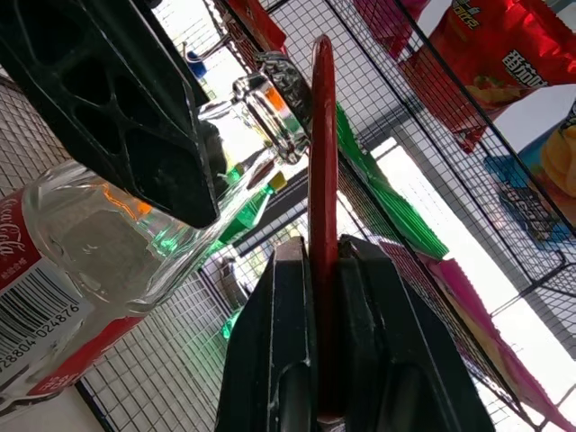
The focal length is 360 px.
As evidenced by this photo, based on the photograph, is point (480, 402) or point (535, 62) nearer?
point (480, 402)

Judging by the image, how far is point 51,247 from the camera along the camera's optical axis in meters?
0.09

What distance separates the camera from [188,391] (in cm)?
26.5

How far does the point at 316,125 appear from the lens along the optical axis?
0.301 ft

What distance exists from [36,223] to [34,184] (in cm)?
1.2

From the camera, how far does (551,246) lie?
38.4cm

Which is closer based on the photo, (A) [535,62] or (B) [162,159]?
(B) [162,159]

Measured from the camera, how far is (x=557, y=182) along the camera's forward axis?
1.054 ft

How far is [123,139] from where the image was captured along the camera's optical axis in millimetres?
70

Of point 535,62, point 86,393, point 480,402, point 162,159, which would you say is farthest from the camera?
point 535,62

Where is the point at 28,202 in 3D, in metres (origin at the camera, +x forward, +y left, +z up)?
(0.086, 0.063, 0.003)

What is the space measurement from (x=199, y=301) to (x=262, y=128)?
0.33 meters

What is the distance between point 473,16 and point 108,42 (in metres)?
0.35

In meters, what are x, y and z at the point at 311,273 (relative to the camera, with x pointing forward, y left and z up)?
(0.077, -0.006, -0.013)

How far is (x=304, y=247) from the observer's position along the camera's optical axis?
9.2 centimetres

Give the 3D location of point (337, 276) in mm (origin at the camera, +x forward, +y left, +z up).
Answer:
(75, -11, -13)

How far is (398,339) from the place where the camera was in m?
0.06

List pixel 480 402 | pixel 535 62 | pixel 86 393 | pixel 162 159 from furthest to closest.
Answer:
pixel 535 62
pixel 86 393
pixel 162 159
pixel 480 402

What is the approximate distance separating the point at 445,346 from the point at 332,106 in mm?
63

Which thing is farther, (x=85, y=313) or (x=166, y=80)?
(x=85, y=313)

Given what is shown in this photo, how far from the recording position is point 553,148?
314 millimetres

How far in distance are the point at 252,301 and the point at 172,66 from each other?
0.160 feet
